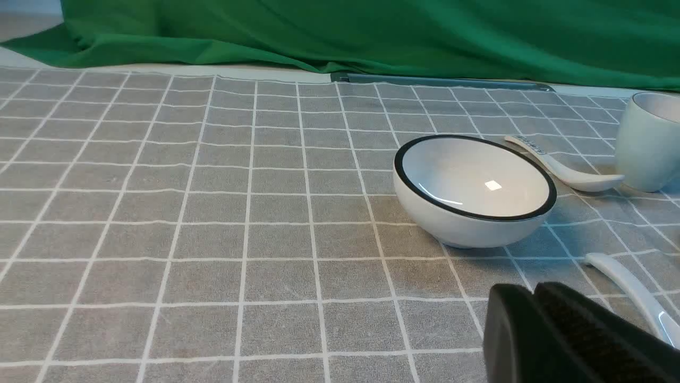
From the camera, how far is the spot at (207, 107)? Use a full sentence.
The camera sees the spot at (207, 107) at a depth of 19.8 inches.
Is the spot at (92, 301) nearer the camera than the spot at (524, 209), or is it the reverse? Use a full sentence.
Of the spot at (92, 301) and the spot at (524, 209), the lower depth value goes to the spot at (92, 301).
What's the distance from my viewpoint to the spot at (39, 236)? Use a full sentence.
The image puts the spot at (39, 236) at a depth of 12.8 inches.
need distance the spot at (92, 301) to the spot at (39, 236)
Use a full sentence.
The actual distance between the spot at (92, 301) and the spot at (39, 236) is close to 3.1 inches.
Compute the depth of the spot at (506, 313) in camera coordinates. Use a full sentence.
From the viewpoint of this photo, the spot at (506, 313) is 4.0 inches away.
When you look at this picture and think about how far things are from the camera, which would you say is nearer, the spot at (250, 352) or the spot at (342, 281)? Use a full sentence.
Of the spot at (250, 352) and the spot at (342, 281), nearest the camera position is the spot at (250, 352).
